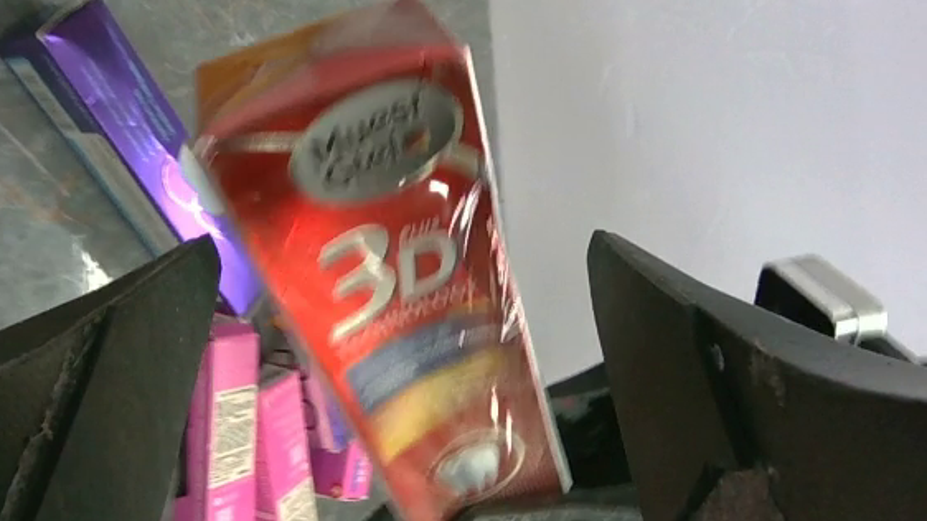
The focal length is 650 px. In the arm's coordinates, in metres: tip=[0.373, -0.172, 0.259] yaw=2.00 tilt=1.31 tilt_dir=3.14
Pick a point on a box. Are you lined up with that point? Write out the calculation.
Box: at (383, 281)
Where the gripper would land if it went straight down: (401, 247)
Gap right in the image ≈ 0.001 m
Gap up in the image ≈ -0.007 m
Image right, in the arm's axes = (cos(yaw), sin(yaw)) = (cos(2.00), sin(2.00)) = (-0.416, 0.909)
Image up, in the arm's axes = (-sin(yaw), cos(yaw)) = (-0.909, -0.416)
Move = gap right × image right + gap up × image up = 0.001 × (-0.416, 0.909) + (-0.007) × (-0.909, -0.416) = (0.006, 0.004) m
New position = tip + move = (0.373, -0.172) + (0.006, 0.004) = (0.379, -0.168) m
Distance to move = √(0.006² + 0.004²) = 0.007 m
Lined up (within 0.02 m)? 0.007 < 0.02, so yes
